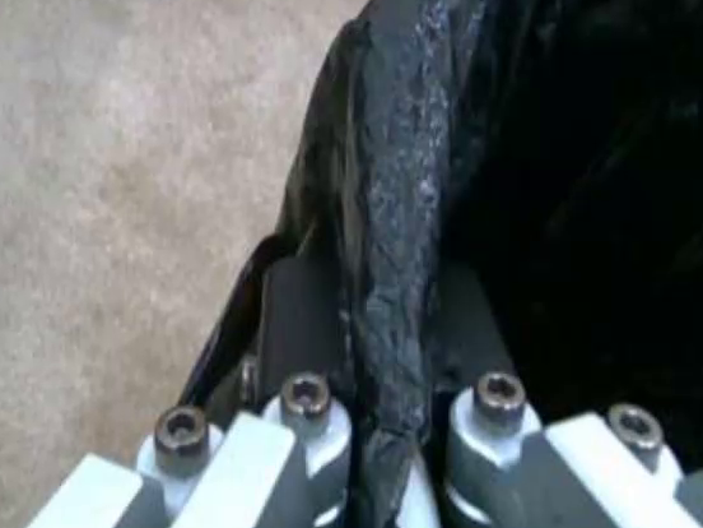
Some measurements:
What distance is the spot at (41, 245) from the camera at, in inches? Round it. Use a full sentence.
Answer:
Relative to the camera, the spot at (41, 245) sits at a depth of 19 inches.
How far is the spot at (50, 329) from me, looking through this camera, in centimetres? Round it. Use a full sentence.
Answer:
In camera coordinates, the spot at (50, 329) has a depth of 44 centimetres.
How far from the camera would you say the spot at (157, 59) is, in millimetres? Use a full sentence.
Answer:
The z-distance from the camera to the spot at (157, 59) is 657 millimetres.
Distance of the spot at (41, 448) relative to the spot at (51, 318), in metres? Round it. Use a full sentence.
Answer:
The vector from the spot at (51, 318) to the spot at (41, 448) has a length of 0.08 metres.
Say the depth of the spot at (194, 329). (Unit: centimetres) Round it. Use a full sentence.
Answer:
The spot at (194, 329) appears at a camera distance of 50 centimetres.
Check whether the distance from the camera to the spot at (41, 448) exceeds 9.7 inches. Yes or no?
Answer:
yes
